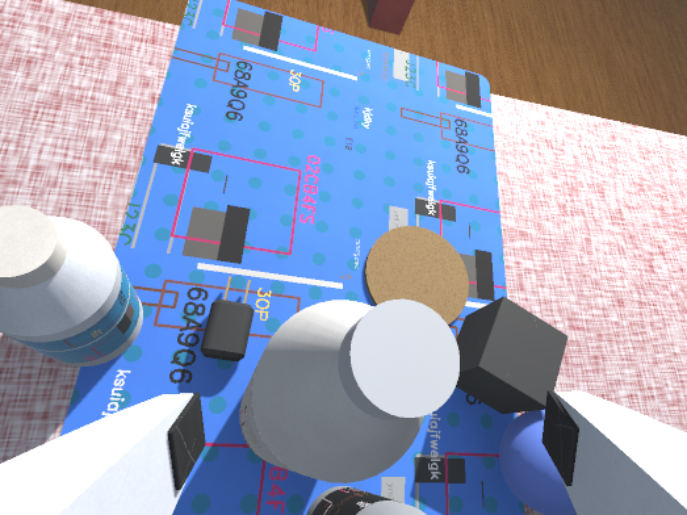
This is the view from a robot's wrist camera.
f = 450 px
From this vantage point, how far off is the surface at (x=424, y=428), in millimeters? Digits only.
312
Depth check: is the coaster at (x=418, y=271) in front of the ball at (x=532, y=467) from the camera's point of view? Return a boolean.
False
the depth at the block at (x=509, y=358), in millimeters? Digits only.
287
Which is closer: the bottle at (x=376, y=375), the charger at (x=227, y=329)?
bottle
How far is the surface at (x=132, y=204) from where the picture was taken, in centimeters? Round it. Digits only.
32
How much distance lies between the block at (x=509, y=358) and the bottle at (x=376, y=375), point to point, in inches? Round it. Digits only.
8
